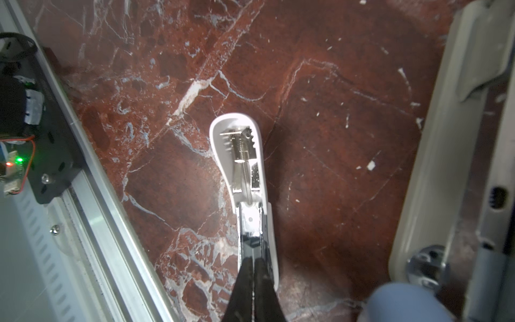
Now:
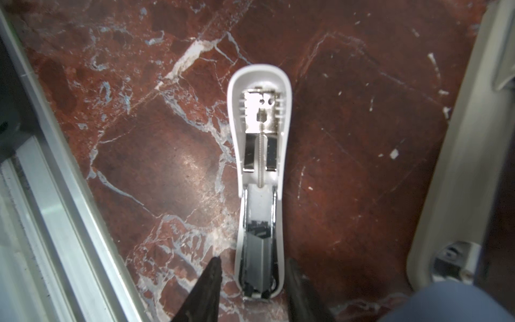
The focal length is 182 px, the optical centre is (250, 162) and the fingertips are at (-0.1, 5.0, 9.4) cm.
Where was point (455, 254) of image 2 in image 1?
[429, 257]
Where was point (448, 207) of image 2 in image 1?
[422, 214]
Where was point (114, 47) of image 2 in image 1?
[133, 93]
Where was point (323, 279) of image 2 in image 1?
[314, 280]
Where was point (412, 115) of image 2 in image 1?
[386, 128]
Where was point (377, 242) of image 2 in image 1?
[360, 247]
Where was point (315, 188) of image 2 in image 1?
[301, 200]
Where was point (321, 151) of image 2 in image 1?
[304, 167]
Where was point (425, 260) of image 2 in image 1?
[402, 263]
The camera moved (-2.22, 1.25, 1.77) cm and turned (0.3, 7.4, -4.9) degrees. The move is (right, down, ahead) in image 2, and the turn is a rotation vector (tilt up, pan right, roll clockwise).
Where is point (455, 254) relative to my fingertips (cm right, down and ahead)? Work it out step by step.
In image 1: (429, 257)
Lens distortion: small
Corrected for the turn = (429, 257) rotated by (-0.3, -7.4, 4.9) degrees = (381, 261)
Disparity in x = 381 - 455 = -74 px
Pixels from centre = 381 - 250 = 131 px
Depth = (focal length * move right - pixels from centre * move ahead) / disparity = (182 * (-2.22) - 131 * 1.77) / (-74) = (-404.04 - 231.87) / (-74) = -635.91 / (-74) = 8.6 cm
Right of the camera ~ 9.7 cm
Down from the camera ~ 4.1 cm
From the fingertips = (right, down, depth) - fingertips = (9.7, 4.1, 8.6) - (-0.1, 5.0, 9.4) = (9.8, -0.9, -0.8) cm
Would closing now pinch that exact spot? no
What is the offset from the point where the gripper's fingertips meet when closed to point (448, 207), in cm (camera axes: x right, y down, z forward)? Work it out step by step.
In image 1: (422, 214)
Lens distortion: small
Corrected for the turn = (422, 214) rotated by (-0.3, -7.4, 4.9) degrees = (378, 222)
Disparity in x = 378 - 448 = -70 px
Pixels from centre = 378 - 250 = 128 px
Depth = (focal length * move right - pixels from centre * move ahead) / disparity = (182 * (-2.22) - 128 * 1.77) / (-70) = (-404.04 - 226.56) / (-70) = -630.6 / (-70) = 9.0 cm
Right of the camera = (x - centre x) * depth / focal length = (448 - 250) * 9.0 / 182 = 9.8 cm
Down from the camera = (y - centre y) * depth / focal length = (207 - 162) * 9.0 / 182 = 2.2 cm
From the fingertips = (right, down, depth) - fingertips = (9.8, 2.2, 9.0) - (-0.1, 5.0, 9.4) = (9.9, -2.8, -0.4) cm
Would closing now pinch that exact spot? no
